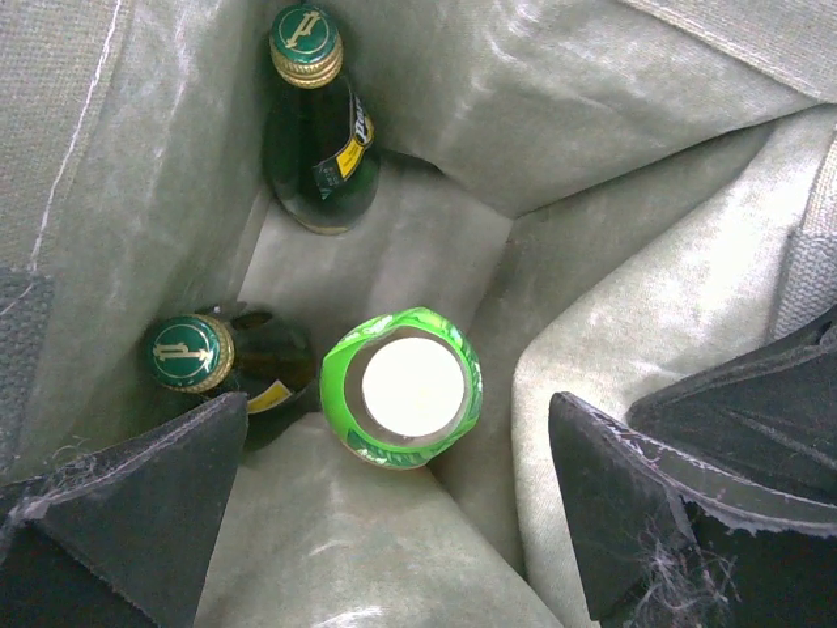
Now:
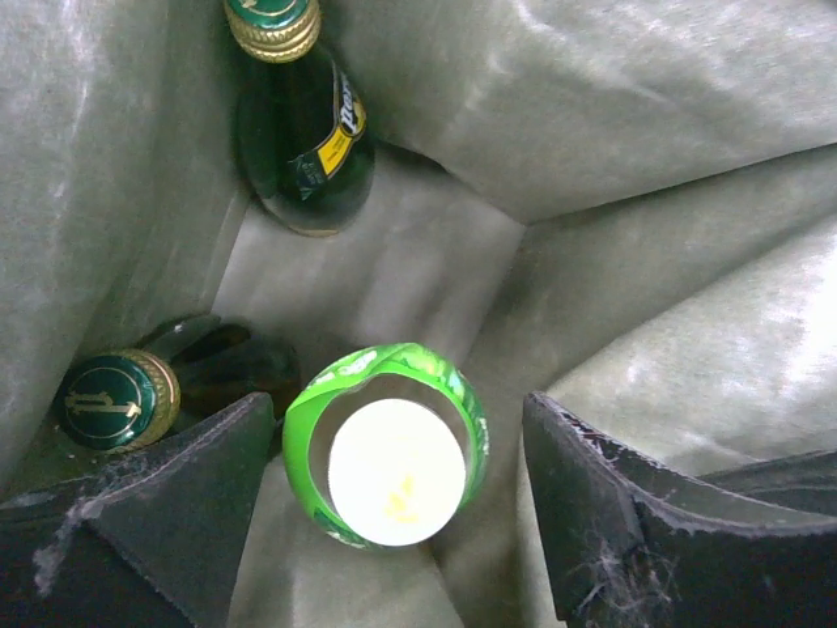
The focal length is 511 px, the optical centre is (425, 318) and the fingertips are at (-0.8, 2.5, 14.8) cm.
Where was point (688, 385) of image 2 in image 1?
[635, 322]
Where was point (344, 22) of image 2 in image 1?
[357, 50]
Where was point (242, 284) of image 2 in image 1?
[264, 277]
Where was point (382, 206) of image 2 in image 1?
[385, 206]
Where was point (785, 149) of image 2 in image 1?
[694, 139]
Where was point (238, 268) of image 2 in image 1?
[260, 263]
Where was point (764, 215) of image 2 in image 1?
[690, 190]
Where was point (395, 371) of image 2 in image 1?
[410, 324]
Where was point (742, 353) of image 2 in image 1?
[670, 291]
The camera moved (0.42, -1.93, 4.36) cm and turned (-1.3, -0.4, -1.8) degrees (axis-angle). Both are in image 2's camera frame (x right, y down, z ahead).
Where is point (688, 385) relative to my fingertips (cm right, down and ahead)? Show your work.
Same point in image 1: (635, 322)
Lens distortion: small
Corrected for the turn = (635, 322) rotated by (1.3, 0.4, 1.8) degrees = (639, 317)
Parallax in y = 317 − 385 = -68 px
Pixels from centre = 317 − 318 = -1 px
Depth = (focal length × move down − pixels from centre × move ahead) ÷ parallax = (511 × (-1.93) − (-1) × 4.36) ÷ (-68) = (-986.23 − (-4.36)) ÷ (-68) = -981.87 ÷ (-68) = 14.4 cm
Right of the camera = (x − centre x) × depth ÷ focal length = (688 − 425) × 14.4 ÷ 511 = 7.4 cm
Down from the camera = (y − centre y) × depth ÷ focal length = (385 − 318) × 14.4 ÷ 511 = 1.9 cm
Offset = (right, down, depth) − fingertips = (7.4, 1.9, 14.4) − (-0.8, 2.5, 14.8) = (8.2, -0.6, -0.4) cm
Would the fingertips close on that exact spot? no
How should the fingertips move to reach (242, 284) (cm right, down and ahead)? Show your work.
Same point in image 1: (264, 277)
Lens distortion: small
Corrected for the turn = (264, 277) rotated by (1.3, 0.4, 1.8) degrees = (269, 260)
Parallax in x = 269 − 242 = 27 px
Pixels from centre = 269 − 425 = -156 px
Depth = (focal length × move right − pixels from centre × move ahead) ÷ parallax = (511 × 0.42 − (-156) × 4.36) ÷ 27 = (214.62 − (-680.16)) ÷ 27 = 894.78 ÷ 27 = 33.1 cm
Right of the camera = (x − centre x) × depth ÷ focal length = (242 − 425) × 33.1 ÷ 511 = -11.9 cm
Down from the camera = (y − centre y) × depth ÷ focal length = (284 − 318) × 33.1 ÷ 511 = -2.2 cm
Offset = (right, down, depth) − fingertips = (-11.9, -2.2, 33.1) − (-0.8, 2.5, 14.8) = (-11.1, -4.7, 18.3) cm
Would the fingertips close on that exact spot? no
